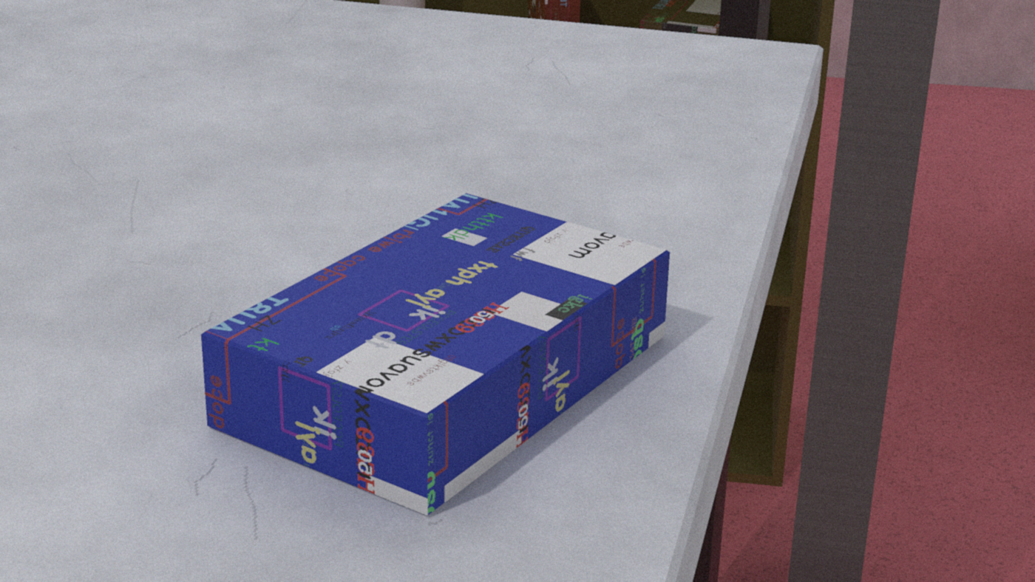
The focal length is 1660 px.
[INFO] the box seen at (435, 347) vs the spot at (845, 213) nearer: the box seen at (435, 347)
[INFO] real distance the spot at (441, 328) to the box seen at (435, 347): 1.1 centimeters
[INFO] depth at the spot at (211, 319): 48.6 centimeters
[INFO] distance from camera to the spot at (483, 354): 41.0 centimeters
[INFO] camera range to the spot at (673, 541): 38.9 centimeters
